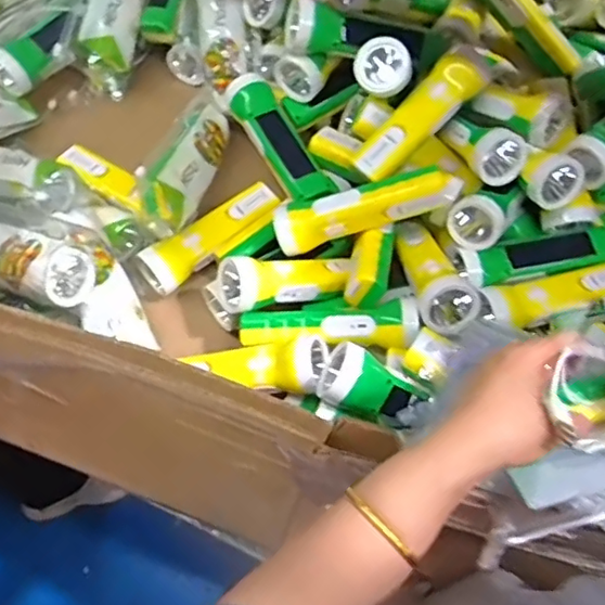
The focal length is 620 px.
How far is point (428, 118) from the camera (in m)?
0.625
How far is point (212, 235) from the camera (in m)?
0.657
